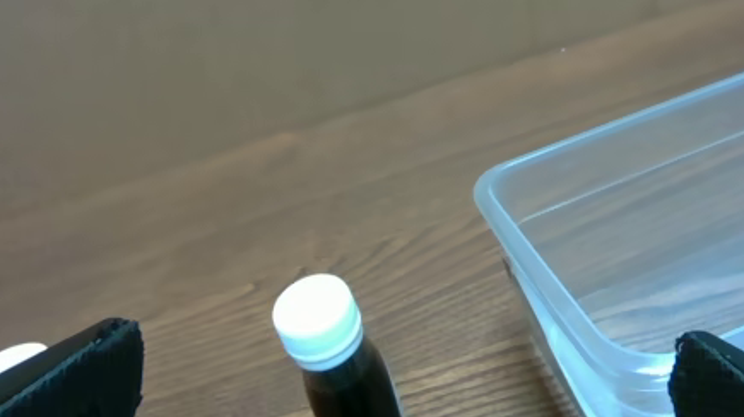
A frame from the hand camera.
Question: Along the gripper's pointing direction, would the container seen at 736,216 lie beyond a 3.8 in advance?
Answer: Yes

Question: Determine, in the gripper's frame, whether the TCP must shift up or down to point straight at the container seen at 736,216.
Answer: Down

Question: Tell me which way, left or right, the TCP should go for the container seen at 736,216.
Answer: Right

